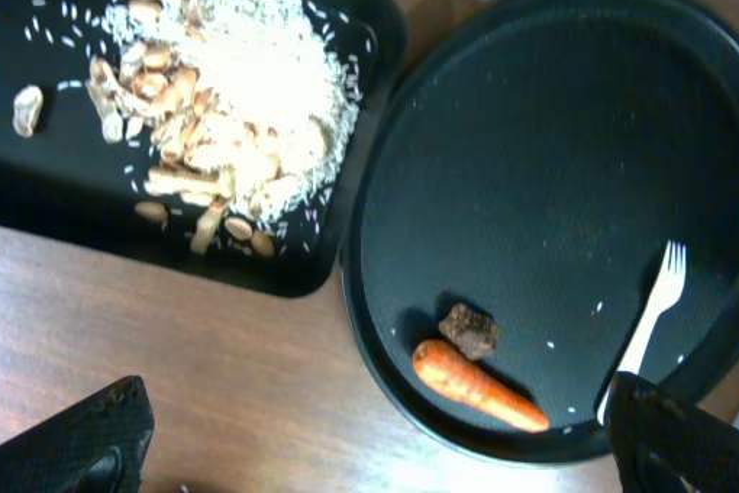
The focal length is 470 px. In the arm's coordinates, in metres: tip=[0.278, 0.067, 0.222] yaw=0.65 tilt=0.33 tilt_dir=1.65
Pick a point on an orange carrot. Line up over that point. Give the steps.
Orange carrot: at (457, 379)
Spot straight below the gripper: (318, 222)
Error right in the picture ≈ 0.096 m
Error up in the picture ≈ -0.113 m
Picture right, in the arm's axes = (cos(yaw), sin(yaw)) = (cos(0.65), sin(0.65)) = (0.796, 0.605)
Picture up, in the arm's axes = (-sin(yaw), cos(yaw)) = (-0.605, 0.796)
Move = error right × picture right + error up × picture up = 0.096 × (0.796, 0.605) + (-0.113) × (-0.605, 0.796) = (0.145, -0.032) m
Goal = tip + move = (0.278, 0.067) + (0.145, -0.032) = (0.423, 0.035) m
Length of the move = √(0.145² + (-0.032)²) = 0.148 m
Already lined up (within 0.02 m)? 0.148 ≥ 0.02, so no
